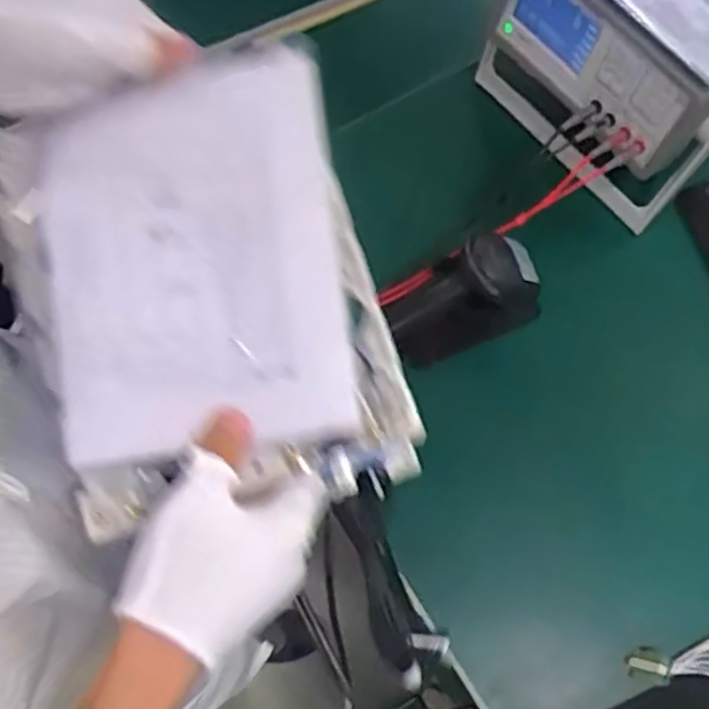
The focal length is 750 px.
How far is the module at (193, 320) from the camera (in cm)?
39.1
